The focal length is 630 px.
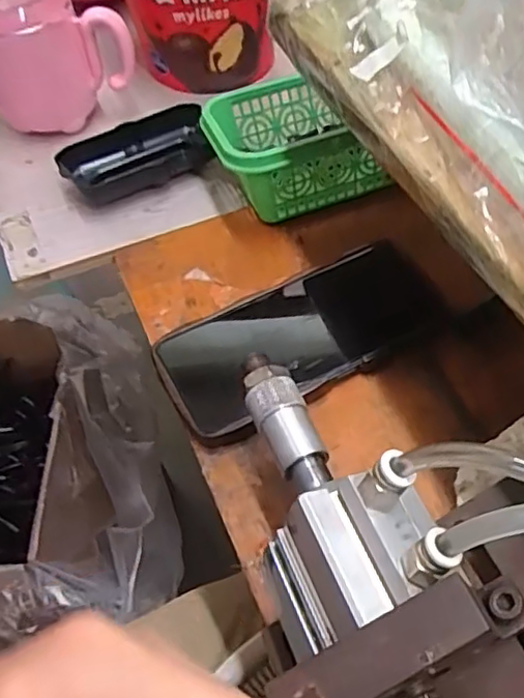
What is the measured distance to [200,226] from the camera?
1.490 feet

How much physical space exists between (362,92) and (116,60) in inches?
12.01

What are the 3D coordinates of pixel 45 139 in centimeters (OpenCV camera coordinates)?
(-16.0, -15.9, 54.3)

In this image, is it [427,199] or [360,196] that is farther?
[360,196]

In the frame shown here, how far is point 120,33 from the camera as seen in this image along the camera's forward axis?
0.510 metres

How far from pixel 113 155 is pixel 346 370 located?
25.6 cm

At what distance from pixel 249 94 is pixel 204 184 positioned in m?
0.069

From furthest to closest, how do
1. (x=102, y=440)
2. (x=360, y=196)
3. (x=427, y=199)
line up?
1. (x=102, y=440)
2. (x=360, y=196)
3. (x=427, y=199)

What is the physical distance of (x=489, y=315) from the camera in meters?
0.360

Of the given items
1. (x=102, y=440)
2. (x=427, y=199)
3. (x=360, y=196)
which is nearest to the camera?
(x=427, y=199)

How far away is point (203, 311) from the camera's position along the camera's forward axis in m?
0.406

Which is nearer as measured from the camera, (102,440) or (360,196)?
(360,196)

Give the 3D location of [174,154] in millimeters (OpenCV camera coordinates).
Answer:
(-57, -140, 497)

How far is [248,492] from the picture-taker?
327 mm

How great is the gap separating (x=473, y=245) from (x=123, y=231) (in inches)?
11.45

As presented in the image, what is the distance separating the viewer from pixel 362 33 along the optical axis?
308mm

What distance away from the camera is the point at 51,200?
0.492 m

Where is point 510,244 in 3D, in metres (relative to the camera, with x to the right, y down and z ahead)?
(0.092, -0.037, 0.220)

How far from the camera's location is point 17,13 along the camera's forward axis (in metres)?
0.464

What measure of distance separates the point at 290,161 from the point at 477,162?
0.179 meters

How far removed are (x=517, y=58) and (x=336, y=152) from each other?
0.158m

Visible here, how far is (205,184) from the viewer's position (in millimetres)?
483
